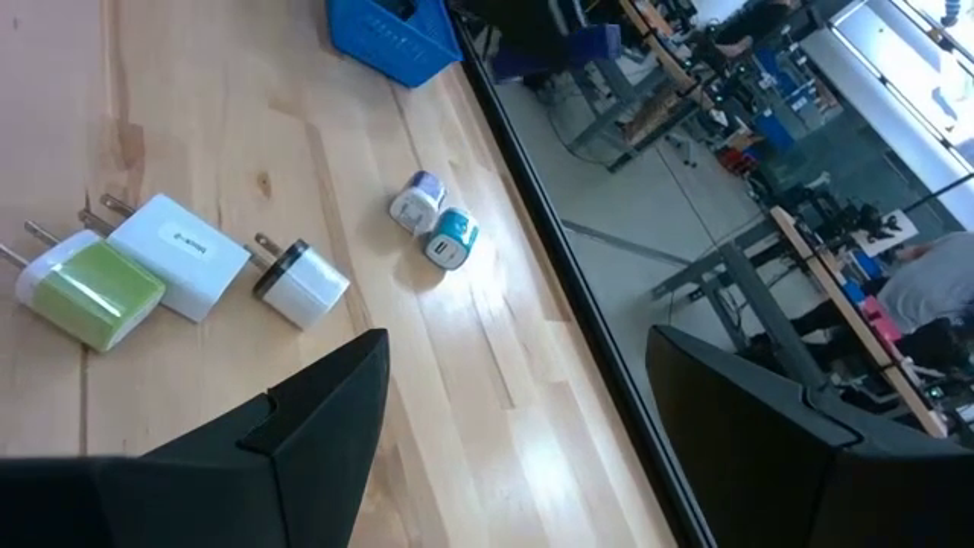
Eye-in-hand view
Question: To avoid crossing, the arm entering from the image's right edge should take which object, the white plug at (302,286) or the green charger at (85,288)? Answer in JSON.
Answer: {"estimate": "the white plug"}

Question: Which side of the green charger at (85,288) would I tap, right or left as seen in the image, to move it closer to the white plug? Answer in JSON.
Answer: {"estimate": "left"}

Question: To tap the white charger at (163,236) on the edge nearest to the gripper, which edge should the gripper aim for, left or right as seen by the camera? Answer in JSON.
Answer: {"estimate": "right"}

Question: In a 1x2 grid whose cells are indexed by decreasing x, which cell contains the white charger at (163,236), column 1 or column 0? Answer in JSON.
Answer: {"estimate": "column 1"}

